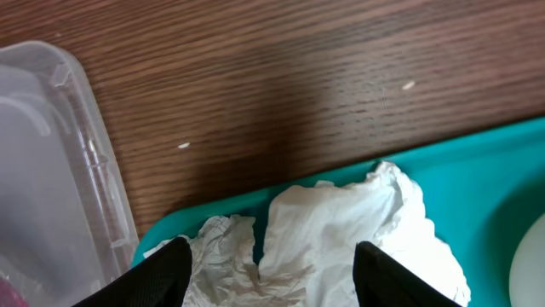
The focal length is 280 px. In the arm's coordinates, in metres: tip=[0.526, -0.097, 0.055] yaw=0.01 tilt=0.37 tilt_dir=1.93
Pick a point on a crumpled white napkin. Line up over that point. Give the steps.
Crumpled white napkin: at (341, 223)
Where the gripper would land: (279, 225)
Error right in the image ≈ 0.027 m
Error up in the image ≈ 0.002 m
Image right, in the arm's axes = (cos(yaw), sin(yaw)) = (cos(0.01), sin(0.01)) = (1.000, 0.010)
Image up, in the arm's axes = (-sin(yaw), cos(yaw)) = (-0.010, 1.000)
Move = error right * image right + error up * image up = 0.027 * (1.000, 0.010) + 0.002 * (-0.010, 1.000) = (0.027, 0.002) m
New position = tip + move = (0.526, -0.097) + (0.027, 0.002) = (0.553, -0.095) m
Distance to move = sqrt(0.027^2 + 0.002^2) = 0.027 m
Lined up to begin with (within 0.02 m)? 0.027 >= 0.02, so no
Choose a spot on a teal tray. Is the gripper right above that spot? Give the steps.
Teal tray: at (493, 162)
Where the gripper would land: (279, 225)
Error right in the image ≈ 0.100 m
Error up in the image ≈ 0.028 m
Image right, in the arm's axes = (cos(yaw), sin(yaw)) = (cos(0.01), sin(0.01)) = (1.000, 0.010)
Image up, in the arm's axes = (-sin(yaw), cos(yaw)) = (-0.010, 1.000)
Move = error right * image right + error up * image up = 0.100 * (1.000, 0.010) + 0.028 * (-0.010, 1.000) = (0.100, 0.029) m
New position = tip + move = (0.526, -0.097) + (0.100, 0.029) = (0.626, -0.068) m
Distance to move = sqrt(0.100^2 + 0.029^2) = 0.104 m
Lined up (within 0.02 m)? 0.104 >= 0.02, so no
